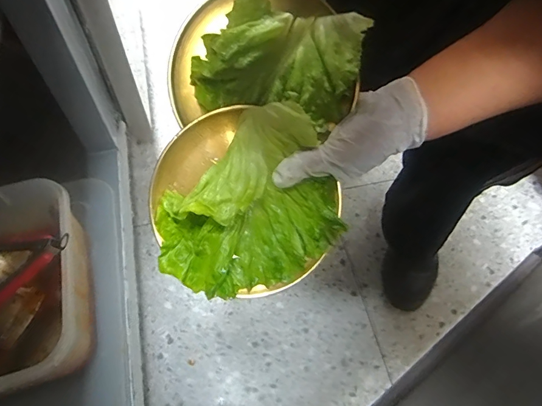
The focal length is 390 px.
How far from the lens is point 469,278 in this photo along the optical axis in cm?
73.2

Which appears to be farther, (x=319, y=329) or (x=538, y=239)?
(x=538, y=239)

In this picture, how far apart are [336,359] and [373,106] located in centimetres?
46.9

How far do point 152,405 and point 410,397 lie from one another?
0.371 m

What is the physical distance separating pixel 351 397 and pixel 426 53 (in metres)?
0.510

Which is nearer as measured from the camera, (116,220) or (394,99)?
(394,99)

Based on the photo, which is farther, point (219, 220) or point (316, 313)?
point (316, 313)

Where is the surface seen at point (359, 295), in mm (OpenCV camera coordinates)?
(160, 168, 715)

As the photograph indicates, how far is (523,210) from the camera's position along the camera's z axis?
2.693 feet

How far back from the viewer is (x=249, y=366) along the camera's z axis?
646 millimetres

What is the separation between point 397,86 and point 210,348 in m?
0.508

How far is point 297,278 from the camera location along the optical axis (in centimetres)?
34.6

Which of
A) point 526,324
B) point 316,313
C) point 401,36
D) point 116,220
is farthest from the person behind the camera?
point 316,313

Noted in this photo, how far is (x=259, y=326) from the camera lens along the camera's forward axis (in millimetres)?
689

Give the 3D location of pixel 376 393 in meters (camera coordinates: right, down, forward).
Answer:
(0.167, 0.305, 0.628)

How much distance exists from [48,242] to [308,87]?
1.080ft

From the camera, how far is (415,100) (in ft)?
1.070

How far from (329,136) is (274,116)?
0.050 metres

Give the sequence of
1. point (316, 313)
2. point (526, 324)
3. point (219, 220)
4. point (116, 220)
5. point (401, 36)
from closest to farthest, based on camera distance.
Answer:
1. point (219, 220)
2. point (526, 324)
3. point (401, 36)
4. point (116, 220)
5. point (316, 313)

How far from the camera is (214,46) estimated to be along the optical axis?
0.332 metres

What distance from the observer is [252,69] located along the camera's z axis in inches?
13.57

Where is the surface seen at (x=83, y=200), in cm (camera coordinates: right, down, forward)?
(-30.0, -0.4, 60.9)

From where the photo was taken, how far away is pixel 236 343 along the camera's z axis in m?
0.666
